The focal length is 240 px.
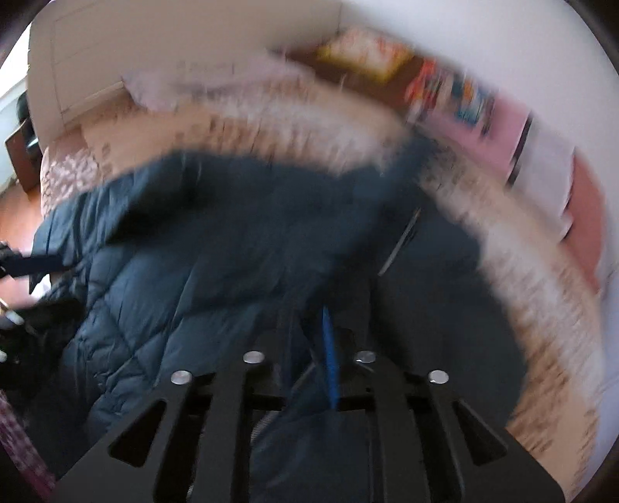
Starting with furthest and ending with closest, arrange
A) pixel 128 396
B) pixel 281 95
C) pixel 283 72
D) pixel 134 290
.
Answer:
pixel 283 72, pixel 281 95, pixel 134 290, pixel 128 396

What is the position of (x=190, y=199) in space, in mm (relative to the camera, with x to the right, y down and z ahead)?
(-148, -69, 266)

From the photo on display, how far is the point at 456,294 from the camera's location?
0.802 feet

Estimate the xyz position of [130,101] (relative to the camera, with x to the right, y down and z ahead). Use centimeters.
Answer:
(-53.1, -45.4, 44.8)

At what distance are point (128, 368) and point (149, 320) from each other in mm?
50

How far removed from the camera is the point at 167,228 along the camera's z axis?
0.23 m

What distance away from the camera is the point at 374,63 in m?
0.73

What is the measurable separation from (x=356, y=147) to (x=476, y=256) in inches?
12.25

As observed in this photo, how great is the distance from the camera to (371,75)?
740 mm

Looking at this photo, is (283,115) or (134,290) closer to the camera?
(134,290)

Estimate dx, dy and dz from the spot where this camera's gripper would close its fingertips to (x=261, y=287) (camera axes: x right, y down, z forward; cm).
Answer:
(-4.6, -0.6, 8.9)

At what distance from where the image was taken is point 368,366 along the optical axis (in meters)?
0.07

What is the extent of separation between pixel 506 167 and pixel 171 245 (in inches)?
36.20

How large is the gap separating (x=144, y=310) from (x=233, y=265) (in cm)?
10.0

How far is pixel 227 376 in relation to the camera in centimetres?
6.7

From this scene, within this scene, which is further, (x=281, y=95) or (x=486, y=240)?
(x=281, y=95)

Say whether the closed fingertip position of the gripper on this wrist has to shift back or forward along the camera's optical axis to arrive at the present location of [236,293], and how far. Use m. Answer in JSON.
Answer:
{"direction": "forward", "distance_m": 0.081}

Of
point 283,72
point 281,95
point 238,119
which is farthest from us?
point 283,72

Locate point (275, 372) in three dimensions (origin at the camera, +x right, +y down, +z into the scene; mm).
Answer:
(-11, 40, 73)

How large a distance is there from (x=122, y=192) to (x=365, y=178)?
1.147ft

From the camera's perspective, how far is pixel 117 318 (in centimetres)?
16.8

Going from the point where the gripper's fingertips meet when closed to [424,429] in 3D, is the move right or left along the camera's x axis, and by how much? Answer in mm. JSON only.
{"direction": "right", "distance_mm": 33}

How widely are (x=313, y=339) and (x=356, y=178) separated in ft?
0.80

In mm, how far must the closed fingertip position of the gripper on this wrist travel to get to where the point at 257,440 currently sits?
111

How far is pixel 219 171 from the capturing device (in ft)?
0.95

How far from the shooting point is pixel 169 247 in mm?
221

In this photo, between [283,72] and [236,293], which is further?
[283,72]
